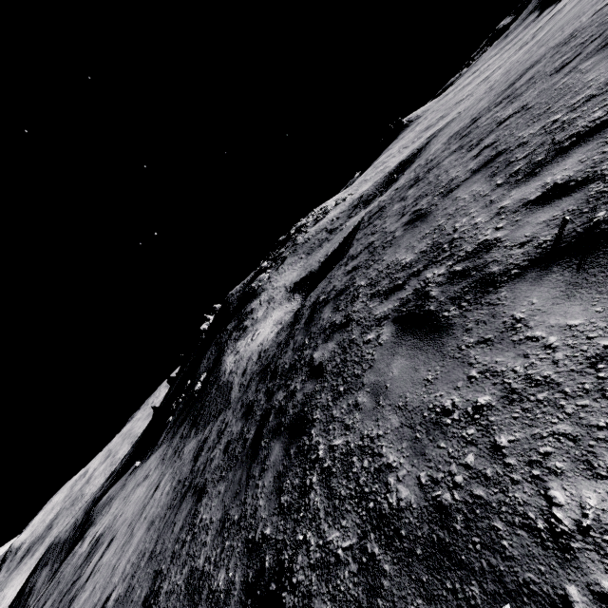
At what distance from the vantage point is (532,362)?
2014mm

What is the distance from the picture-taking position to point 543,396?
1.80 meters

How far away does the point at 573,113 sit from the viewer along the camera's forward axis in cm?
418

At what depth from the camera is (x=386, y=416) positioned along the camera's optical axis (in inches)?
115

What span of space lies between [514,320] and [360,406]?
1.79m

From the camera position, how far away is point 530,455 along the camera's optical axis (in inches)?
64.3

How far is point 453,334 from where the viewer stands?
2900 mm

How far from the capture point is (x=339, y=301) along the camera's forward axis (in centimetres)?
751

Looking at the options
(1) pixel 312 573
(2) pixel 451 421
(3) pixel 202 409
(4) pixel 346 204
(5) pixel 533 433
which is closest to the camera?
(5) pixel 533 433

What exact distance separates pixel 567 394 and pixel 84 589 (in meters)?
15.7

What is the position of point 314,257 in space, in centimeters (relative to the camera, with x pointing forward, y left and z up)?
(2623, -94, 398)

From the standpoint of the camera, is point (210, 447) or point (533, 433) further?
point (210, 447)

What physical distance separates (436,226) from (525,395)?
4.23 m

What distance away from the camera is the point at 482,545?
155cm

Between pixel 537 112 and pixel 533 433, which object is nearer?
pixel 533 433

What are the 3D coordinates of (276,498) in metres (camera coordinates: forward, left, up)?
(3.79, 0.34, -2.42)

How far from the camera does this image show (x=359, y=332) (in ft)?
16.3

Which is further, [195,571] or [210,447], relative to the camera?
[210,447]

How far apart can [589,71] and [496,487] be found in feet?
21.4

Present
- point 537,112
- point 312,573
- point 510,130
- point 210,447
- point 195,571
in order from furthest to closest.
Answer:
point 210,447 → point 510,130 → point 537,112 → point 195,571 → point 312,573

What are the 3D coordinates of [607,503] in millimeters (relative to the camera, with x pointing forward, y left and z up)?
(1271, -1269, -836)

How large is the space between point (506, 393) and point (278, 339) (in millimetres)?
10459

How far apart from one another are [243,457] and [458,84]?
9155 centimetres
